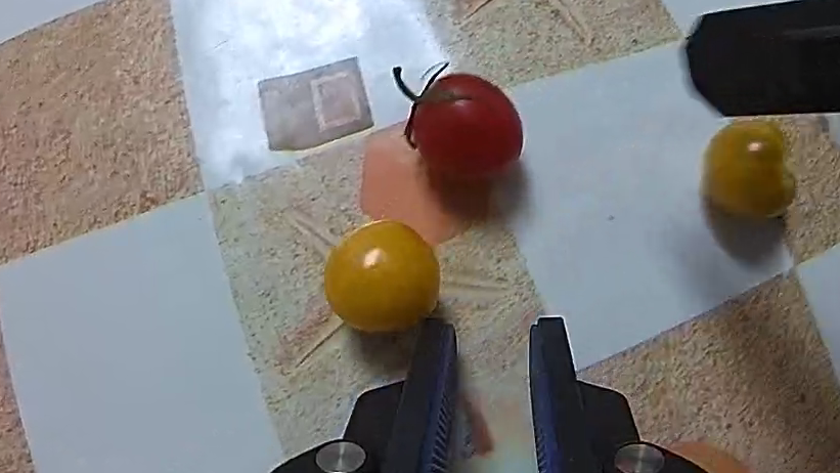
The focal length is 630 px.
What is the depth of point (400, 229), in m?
0.120
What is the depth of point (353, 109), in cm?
14.3
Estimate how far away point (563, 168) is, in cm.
14.4
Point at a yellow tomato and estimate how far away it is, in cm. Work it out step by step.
Position in the image: (383, 277)
Edge pixels: (324, 275), (439, 275)
Span in the image = 439 - 324 = 115 px
Real span ≈ 2.2 cm
Distance = focal length × real span / span in the image = 630 × 2.2 / 115 = 12.1 cm
